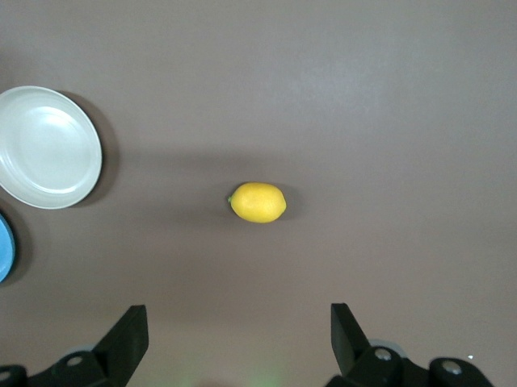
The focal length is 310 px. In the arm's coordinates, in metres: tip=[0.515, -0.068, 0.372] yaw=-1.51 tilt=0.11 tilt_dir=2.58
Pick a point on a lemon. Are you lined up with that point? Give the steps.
Lemon: at (257, 201)
Going straight down, the gripper lands at: (265, 190)
Gap right in the picture ≈ -0.011 m
Gap up in the picture ≈ -0.016 m
Picture right, in the arm's axes = (cos(yaw), sin(yaw)) = (cos(-1.51), sin(-1.51)) = (0.061, -0.998)
Picture up, in the arm's axes = (-sin(yaw), cos(yaw)) = (0.998, 0.061)
Move = gap right · picture right + gap up · picture up = -0.011 · (0.061, -0.998) + (-0.016) · (0.998, 0.061) = (-0.017, 0.010) m
Target = tip + move = (0.515, -0.068) + (-0.017, 0.010) = (0.498, -0.058) m
Length of the move = √((-0.017)² + 0.010²) = 0.01972 m
Lined up (within 0.02 m)? 0.01972 < 0.02, so yes
